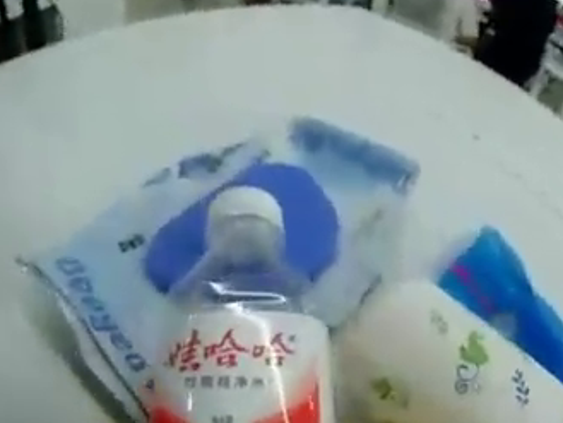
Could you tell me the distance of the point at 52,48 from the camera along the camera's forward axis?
41.3 cm

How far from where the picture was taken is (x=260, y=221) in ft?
0.480

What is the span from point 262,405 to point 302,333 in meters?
0.024

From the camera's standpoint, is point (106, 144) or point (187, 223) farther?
point (106, 144)

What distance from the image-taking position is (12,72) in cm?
34.8

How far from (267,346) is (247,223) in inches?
2.48

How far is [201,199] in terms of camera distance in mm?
198

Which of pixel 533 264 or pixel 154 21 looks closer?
pixel 533 264

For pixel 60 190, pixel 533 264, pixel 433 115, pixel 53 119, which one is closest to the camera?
pixel 60 190

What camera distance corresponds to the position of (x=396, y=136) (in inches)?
12.69

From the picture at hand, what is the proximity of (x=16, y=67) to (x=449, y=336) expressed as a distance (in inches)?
20.92

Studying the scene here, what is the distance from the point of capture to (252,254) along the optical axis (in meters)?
0.141

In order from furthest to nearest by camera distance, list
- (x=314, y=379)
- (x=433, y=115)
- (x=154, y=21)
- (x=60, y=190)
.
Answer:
(x=154, y=21) > (x=433, y=115) > (x=60, y=190) > (x=314, y=379)

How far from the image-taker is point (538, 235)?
0.266m

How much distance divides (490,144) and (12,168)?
1.549 feet

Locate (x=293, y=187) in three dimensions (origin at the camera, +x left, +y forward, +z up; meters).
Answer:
(-0.007, 0.213, 0.014)

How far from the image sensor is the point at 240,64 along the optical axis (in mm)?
391

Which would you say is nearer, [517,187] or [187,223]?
[187,223]

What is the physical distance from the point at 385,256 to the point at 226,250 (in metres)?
0.093

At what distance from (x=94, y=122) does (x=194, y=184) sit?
128mm

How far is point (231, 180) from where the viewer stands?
21.3cm

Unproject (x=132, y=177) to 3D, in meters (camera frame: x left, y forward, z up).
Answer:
(0.093, 0.217, 0.024)

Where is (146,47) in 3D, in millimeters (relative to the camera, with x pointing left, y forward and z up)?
(165, 416, 222)
